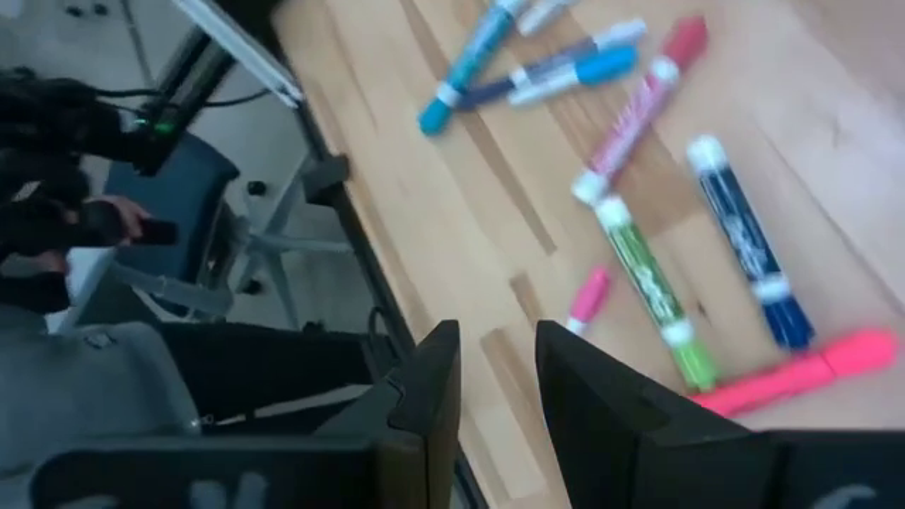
How far must the jaws travel forward to reach the level of the green-and-white marker located at (651,291)? I need it in centimetres.
About 14.4 centimetres.
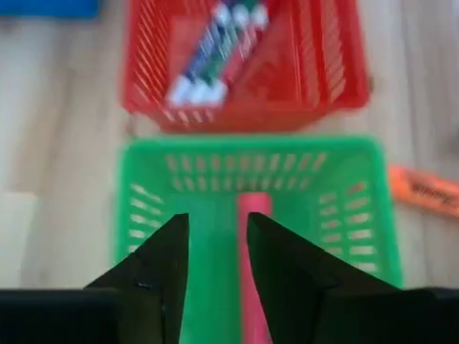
How far must the jaws travel forward to reach the level of the red marker located at (254,204)? I need it in centimetres.
About 5.8 centimetres.
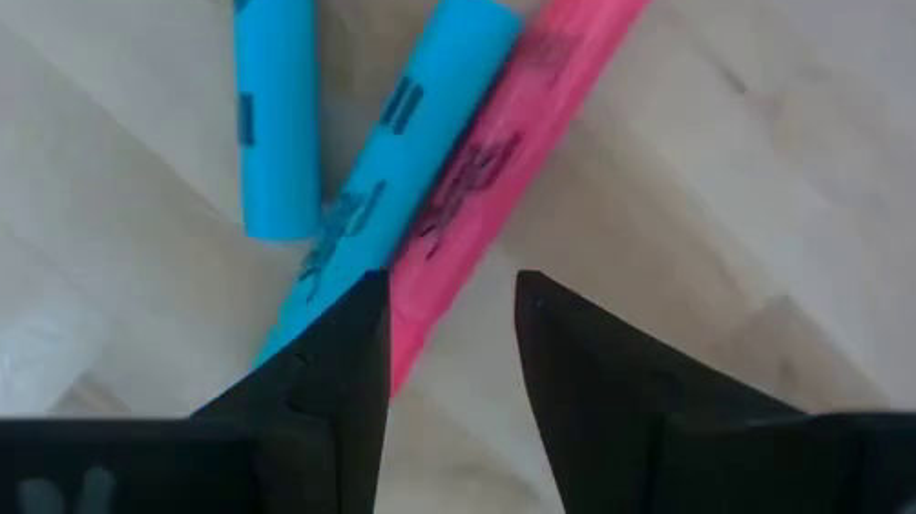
How far must the jaws travel forward to reach the level of the pink marker located at (513,152)? I need it in centimetres.
About 2.5 centimetres.
